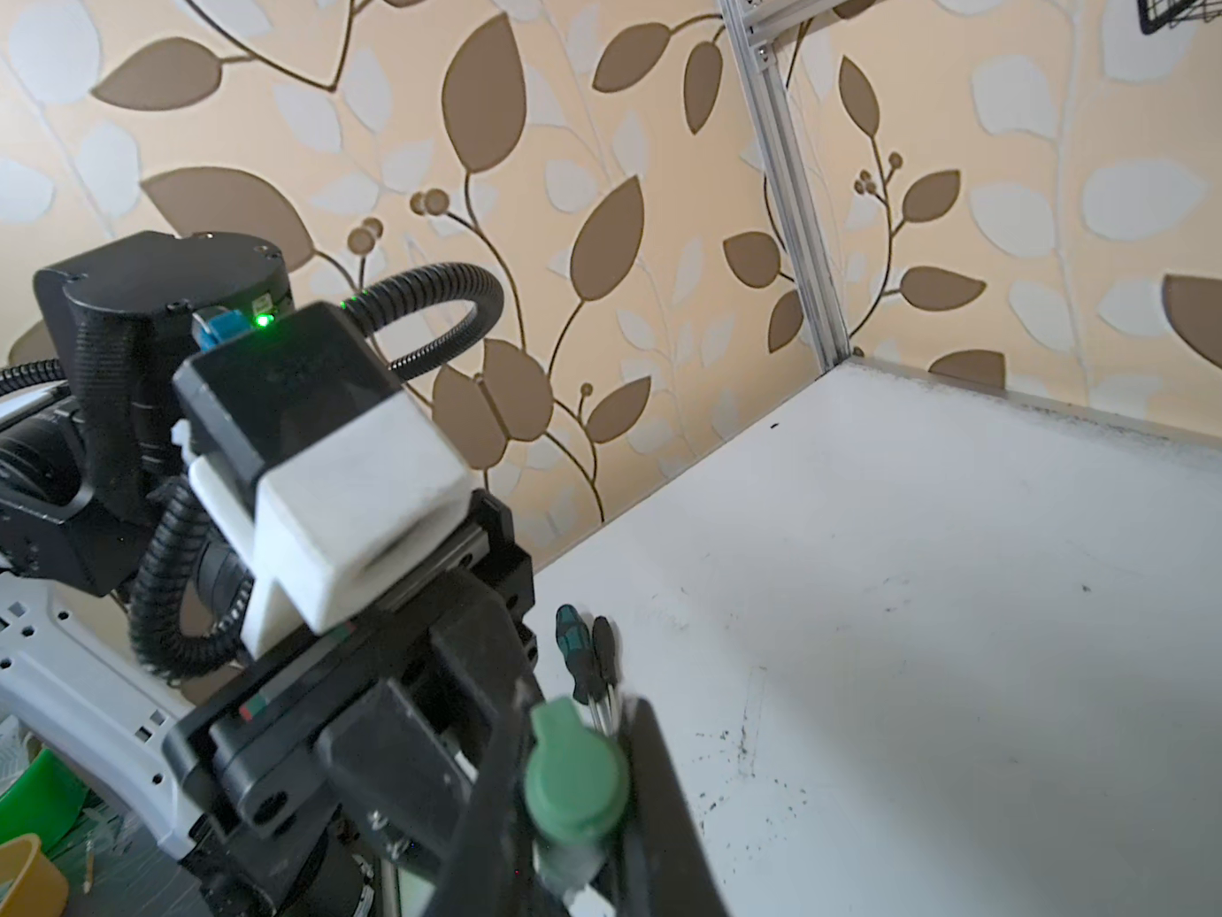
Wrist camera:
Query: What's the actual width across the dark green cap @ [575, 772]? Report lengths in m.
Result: 0.012 meters.
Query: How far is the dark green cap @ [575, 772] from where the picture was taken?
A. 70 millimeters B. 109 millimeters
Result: A. 70 millimeters
